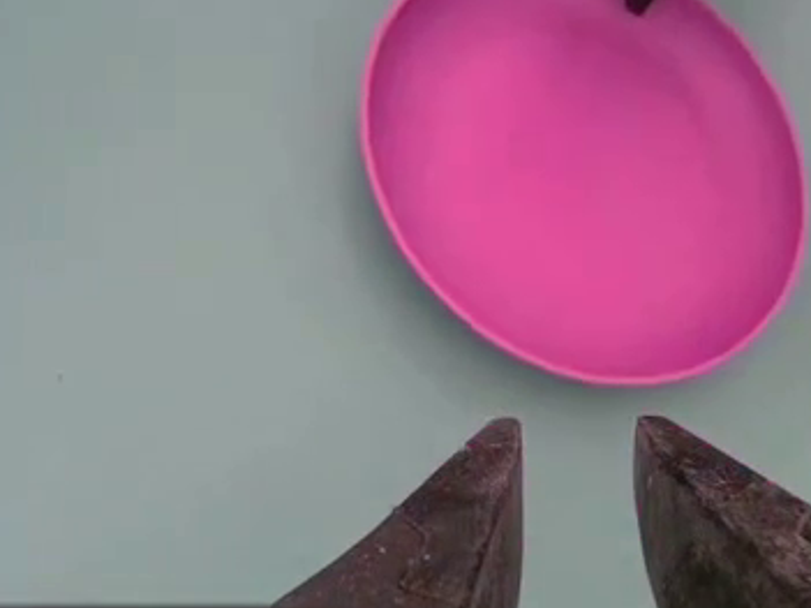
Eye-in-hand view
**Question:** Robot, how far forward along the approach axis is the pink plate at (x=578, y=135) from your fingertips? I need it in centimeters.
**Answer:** 22.9

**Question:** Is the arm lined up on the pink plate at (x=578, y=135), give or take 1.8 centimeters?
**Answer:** Nope

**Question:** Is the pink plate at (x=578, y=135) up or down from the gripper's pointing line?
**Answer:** up

